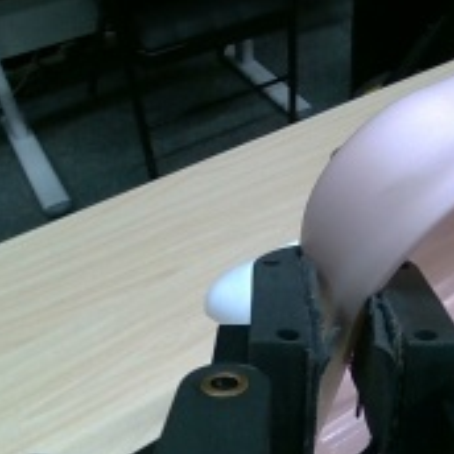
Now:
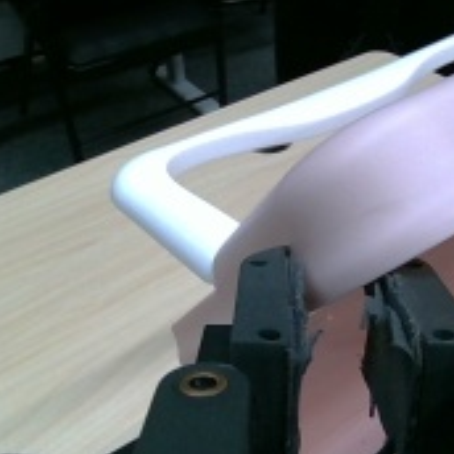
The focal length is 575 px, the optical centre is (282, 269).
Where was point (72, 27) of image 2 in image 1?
[145, 10]
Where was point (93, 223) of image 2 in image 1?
[175, 247]
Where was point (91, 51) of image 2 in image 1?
[162, 35]
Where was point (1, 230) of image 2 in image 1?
[82, 252]
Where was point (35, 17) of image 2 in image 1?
[109, 0]
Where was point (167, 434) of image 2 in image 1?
on the gripper
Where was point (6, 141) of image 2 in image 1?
[74, 119]
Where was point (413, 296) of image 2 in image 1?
on the gripper
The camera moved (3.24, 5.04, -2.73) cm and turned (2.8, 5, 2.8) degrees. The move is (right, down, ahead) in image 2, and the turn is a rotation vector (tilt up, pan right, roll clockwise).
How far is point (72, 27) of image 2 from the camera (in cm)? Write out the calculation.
Match in image 1: (145, 10)
Lens distortion: small
Without the rotation = (145, 10) rotated by (-2.8, -5, -2.8) degrees = (82, 45)
Disparity in y = 45 - 27 = 18 px
Pixels from centre = 45 - 269 = -224 px
Depth = (focal length * move down - pixels from centre * move ahead) / disparity = (575 * 5.04 - (-224) * (-2.73)) / 18 = (2898 - 611.52) / 18 = 2286.48 / 18 = 127.0 cm
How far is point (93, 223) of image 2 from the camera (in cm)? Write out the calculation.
Match in image 1: (175, 247)
Lens distortion: small
Without the rotation = (175, 247) rotated by (-2.8, -5, -2.8) degrees = (122, 282)
Disparity in y = 282 - 223 = 59 px
Pixels from centre = 282 - 269 = 13 px
Depth = (focal length * move down - pixels from centre * move ahead) / disparity = (575 * 5.04 - 13 * (-2.73)) / 59 = (2898 - (-35.49)) / 59 = 2933.49 / 59 = 49.7 cm
